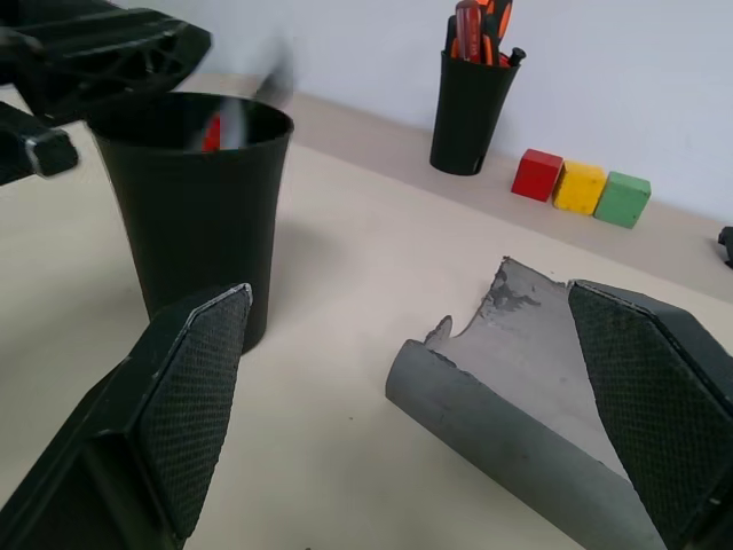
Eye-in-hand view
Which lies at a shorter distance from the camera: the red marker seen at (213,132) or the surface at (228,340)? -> the surface at (228,340)
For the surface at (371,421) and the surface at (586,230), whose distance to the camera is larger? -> the surface at (586,230)
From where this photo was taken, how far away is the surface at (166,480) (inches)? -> 2.4 in
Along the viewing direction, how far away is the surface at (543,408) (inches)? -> 9.2 in
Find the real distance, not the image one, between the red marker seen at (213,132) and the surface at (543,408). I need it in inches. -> 8.4 in
